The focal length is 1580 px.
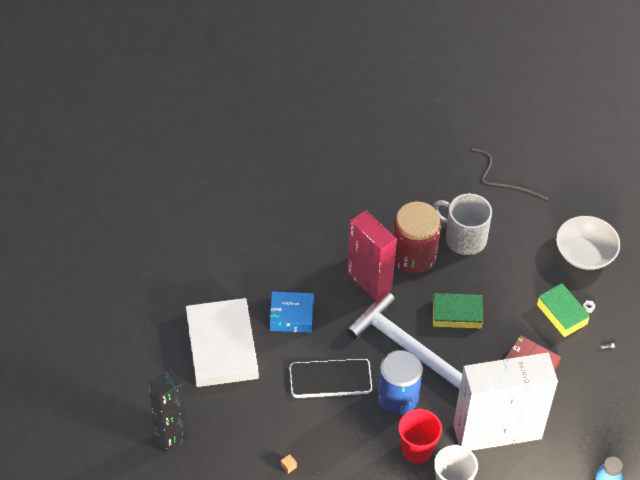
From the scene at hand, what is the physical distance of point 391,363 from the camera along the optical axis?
2.78 m

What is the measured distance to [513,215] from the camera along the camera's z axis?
10.200ft

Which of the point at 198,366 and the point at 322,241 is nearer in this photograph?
the point at 198,366

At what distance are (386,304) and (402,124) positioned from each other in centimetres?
45.6

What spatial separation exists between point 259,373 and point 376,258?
301 mm

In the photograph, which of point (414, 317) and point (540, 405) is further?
point (414, 317)

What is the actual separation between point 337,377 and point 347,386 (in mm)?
26

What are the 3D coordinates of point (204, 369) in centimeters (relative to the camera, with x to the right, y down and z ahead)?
(-21.0, 23.5, 286.3)

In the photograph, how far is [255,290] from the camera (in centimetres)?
299.8

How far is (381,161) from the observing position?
10.437 ft

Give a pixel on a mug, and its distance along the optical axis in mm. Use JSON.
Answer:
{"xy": [466, 223], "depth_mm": 3091}

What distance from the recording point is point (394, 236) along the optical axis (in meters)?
2.97

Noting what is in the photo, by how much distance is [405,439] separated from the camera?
272.8 centimetres

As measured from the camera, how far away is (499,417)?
272.5cm

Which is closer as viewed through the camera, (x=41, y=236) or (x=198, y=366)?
(x=198, y=366)

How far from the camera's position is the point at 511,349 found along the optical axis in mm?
2898

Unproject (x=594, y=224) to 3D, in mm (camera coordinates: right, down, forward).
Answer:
(534, -30, 3068)

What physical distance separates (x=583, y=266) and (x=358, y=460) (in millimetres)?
586
